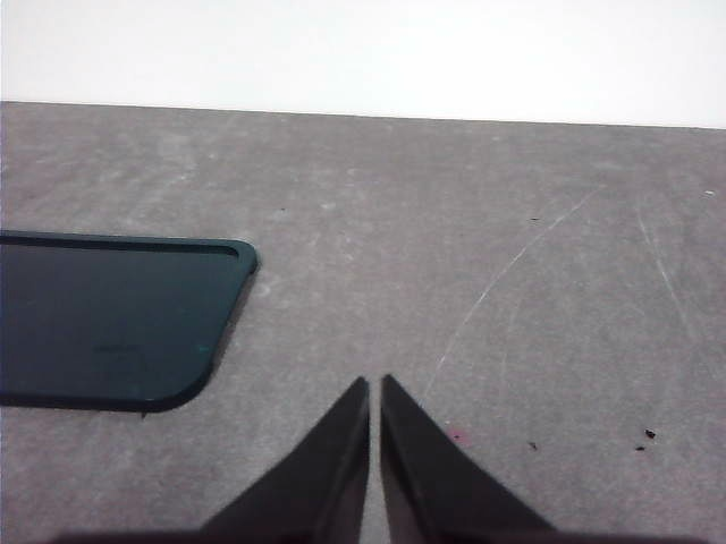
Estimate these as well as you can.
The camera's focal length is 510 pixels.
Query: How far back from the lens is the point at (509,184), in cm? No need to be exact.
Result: Roughly 52 centimeters.
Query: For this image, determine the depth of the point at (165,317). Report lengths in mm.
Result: Roughly 320 millimeters.
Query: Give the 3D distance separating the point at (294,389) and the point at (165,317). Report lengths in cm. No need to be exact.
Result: Roughly 10 centimeters.
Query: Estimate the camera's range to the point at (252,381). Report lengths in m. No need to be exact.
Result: Roughly 0.28 meters.
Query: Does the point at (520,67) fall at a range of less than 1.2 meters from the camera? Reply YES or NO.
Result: YES.
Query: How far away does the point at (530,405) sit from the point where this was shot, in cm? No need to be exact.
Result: Roughly 27 centimeters.
